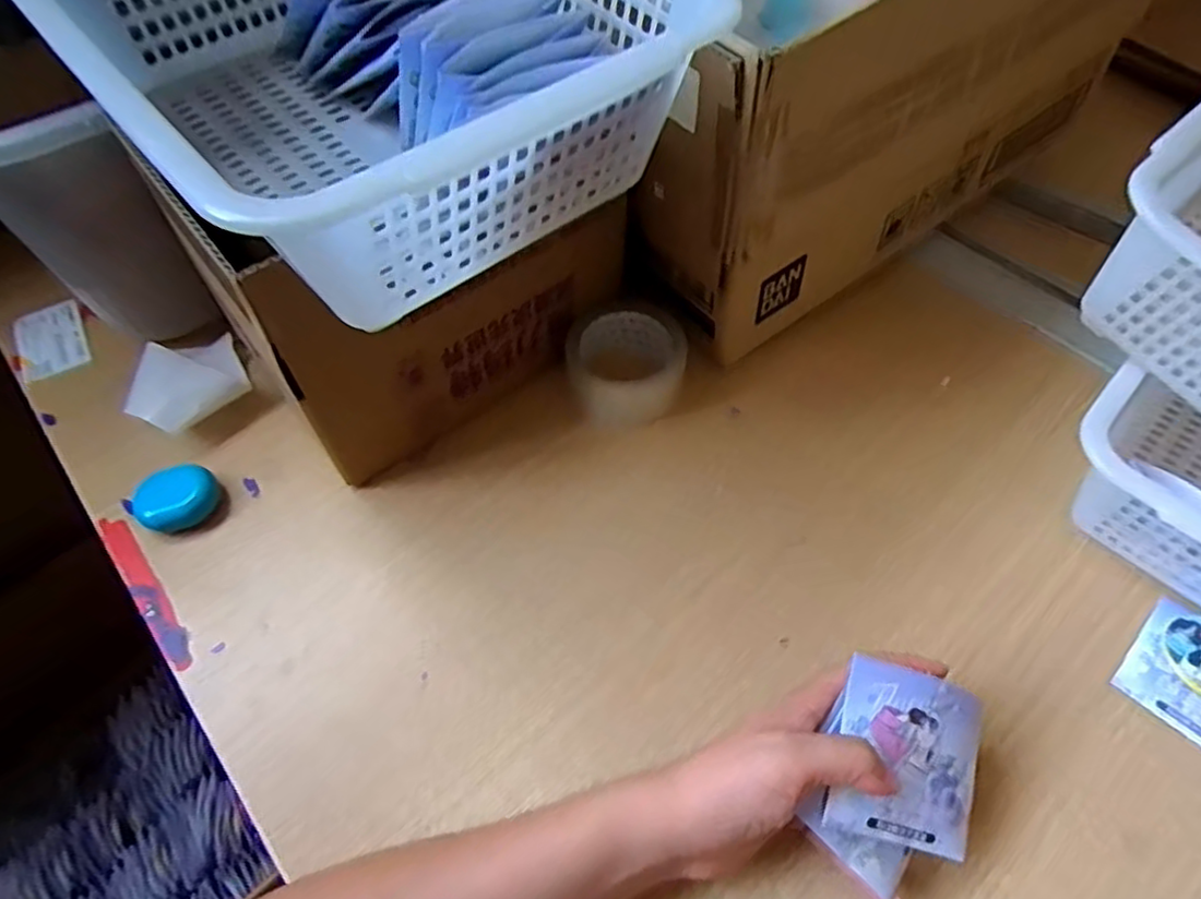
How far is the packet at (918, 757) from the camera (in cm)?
37.1
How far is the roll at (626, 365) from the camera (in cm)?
57.4
